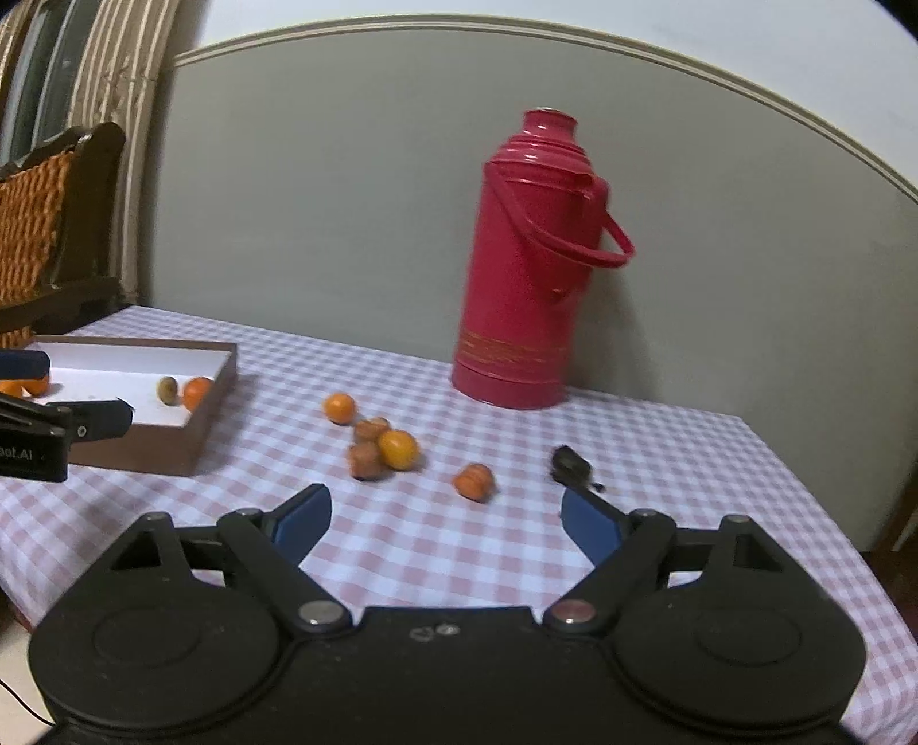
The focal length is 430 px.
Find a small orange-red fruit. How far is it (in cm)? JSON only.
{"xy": [475, 482], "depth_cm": 32.4}
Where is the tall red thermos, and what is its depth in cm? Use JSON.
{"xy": [528, 264], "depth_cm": 45.5}
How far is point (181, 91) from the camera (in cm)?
58.9
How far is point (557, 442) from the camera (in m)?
0.448
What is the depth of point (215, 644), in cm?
4.4
